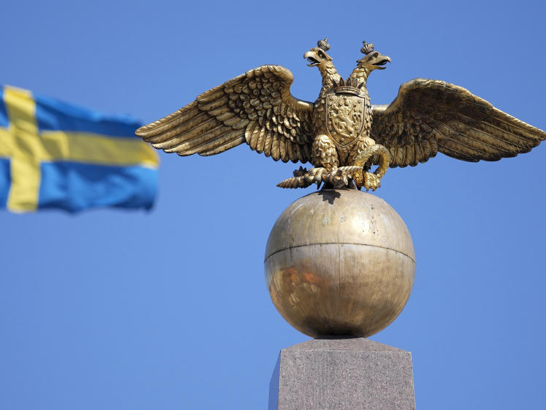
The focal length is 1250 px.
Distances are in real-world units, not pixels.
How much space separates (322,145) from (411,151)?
1.78m

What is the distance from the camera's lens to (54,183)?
13679 millimetres

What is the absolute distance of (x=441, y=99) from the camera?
1729 cm

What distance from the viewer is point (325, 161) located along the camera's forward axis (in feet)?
54.4

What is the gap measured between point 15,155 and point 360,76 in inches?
207

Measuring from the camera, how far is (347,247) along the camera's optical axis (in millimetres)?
15205

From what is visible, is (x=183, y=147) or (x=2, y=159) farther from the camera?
(x=183, y=147)

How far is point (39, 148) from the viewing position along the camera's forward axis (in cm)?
1378

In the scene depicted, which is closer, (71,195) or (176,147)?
(71,195)

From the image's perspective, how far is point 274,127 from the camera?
17159 millimetres

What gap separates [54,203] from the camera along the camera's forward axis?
536 inches

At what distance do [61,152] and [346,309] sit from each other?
4.01 meters

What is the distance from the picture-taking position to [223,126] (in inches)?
674

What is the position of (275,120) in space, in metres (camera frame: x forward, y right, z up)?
(17.13, 0.04, 1.16)

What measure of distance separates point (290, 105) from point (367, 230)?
2.58m

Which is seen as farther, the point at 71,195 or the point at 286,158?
the point at 286,158

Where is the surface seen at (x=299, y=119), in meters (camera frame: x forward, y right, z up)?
(17.18, 0.36, 1.18)

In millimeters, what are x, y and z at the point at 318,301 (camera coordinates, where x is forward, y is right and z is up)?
(15262, 554, -1172)

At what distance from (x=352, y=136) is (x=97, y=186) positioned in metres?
4.19

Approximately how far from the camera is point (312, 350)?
15159 mm

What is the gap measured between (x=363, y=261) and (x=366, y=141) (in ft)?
7.18
